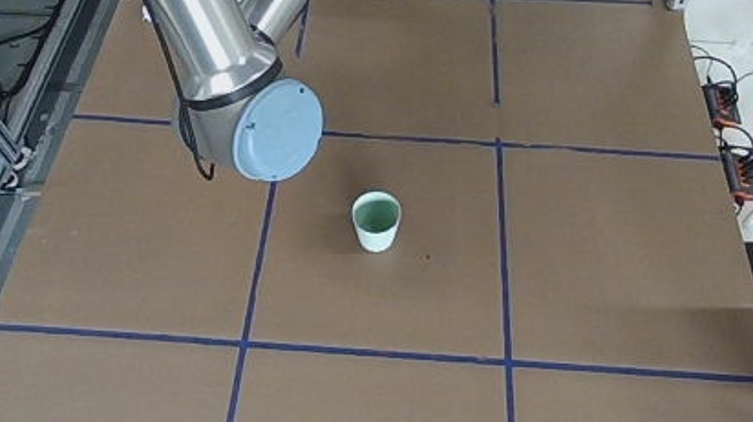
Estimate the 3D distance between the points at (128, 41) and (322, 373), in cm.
80.3
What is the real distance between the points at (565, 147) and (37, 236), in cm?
93.1
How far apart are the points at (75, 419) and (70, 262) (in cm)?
25.7
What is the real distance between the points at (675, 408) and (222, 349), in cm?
66.8
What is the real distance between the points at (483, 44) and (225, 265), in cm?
68.0
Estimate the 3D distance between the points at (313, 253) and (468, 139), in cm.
36.0
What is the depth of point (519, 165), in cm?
121.5
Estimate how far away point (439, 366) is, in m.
1.005
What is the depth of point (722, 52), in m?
1.511
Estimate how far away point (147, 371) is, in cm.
100.1
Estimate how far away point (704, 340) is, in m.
1.029
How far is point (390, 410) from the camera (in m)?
0.969
